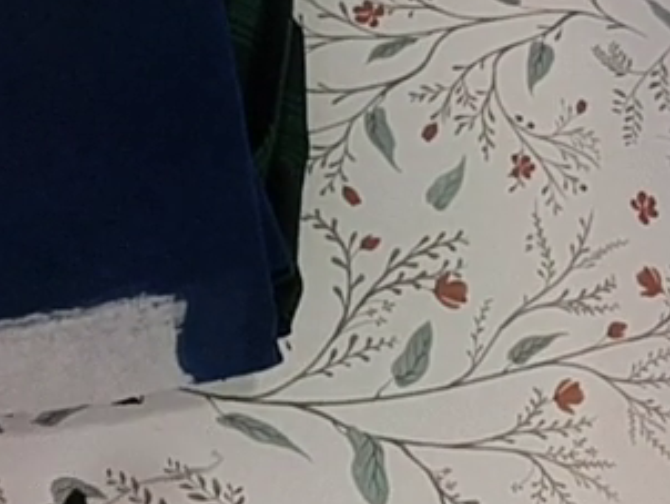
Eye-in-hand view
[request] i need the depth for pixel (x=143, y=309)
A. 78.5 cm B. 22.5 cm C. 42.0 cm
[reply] B
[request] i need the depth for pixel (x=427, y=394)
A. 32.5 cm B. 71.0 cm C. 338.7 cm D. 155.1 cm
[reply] A
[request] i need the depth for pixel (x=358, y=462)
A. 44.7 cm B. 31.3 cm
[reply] B
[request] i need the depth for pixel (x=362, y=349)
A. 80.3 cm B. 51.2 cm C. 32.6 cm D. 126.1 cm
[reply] C
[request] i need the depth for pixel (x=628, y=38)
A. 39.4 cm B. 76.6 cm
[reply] A
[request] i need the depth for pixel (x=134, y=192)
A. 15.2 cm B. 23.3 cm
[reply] B
